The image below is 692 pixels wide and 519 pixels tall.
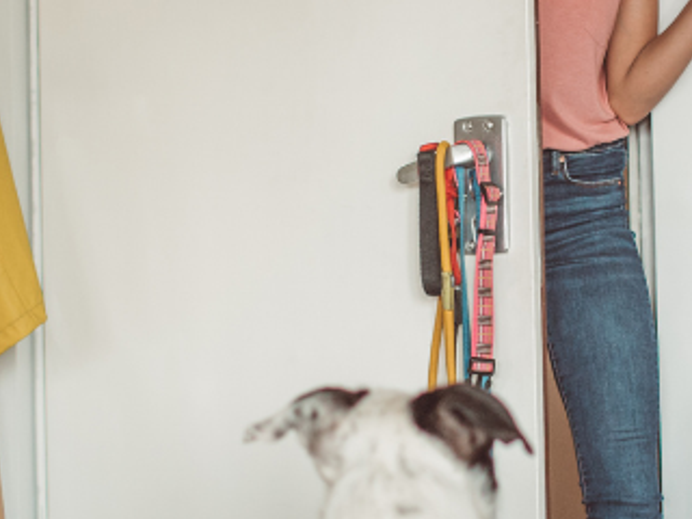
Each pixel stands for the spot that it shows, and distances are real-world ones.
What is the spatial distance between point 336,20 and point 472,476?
3.63 ft

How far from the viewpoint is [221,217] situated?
2.19 meters

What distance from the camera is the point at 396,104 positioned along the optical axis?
6.70 ft

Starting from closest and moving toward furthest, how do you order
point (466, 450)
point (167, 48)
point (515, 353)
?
point (466, 450) < point (515, 353) < point (167, 48)

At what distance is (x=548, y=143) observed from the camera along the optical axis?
2167mm

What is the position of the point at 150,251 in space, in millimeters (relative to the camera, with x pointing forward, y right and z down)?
(2269, -366, -13)

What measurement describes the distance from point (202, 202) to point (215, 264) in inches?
4.8

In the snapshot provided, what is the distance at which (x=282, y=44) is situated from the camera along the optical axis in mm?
2145

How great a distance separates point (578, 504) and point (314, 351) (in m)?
1.10

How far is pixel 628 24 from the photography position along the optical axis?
2154 millimetres

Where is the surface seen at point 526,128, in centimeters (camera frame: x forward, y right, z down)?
(192, 30, -22)

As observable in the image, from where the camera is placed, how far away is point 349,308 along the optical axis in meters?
2.06

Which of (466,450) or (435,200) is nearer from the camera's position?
(466,450)

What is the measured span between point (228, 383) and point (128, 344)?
0.24 meters

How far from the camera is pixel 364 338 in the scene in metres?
2.05

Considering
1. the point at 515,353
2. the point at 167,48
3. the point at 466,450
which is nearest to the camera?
the point at 466,450

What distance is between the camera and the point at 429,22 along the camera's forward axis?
6.62 feet

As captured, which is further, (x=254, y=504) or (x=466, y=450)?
(x=254, y=504)

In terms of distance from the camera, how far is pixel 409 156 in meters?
2.03

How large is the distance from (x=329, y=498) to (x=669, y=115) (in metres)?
1.31

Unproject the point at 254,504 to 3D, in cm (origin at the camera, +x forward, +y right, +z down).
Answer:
(214, -16, 45)

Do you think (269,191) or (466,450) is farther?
(269,191)

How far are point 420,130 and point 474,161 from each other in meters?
0.14
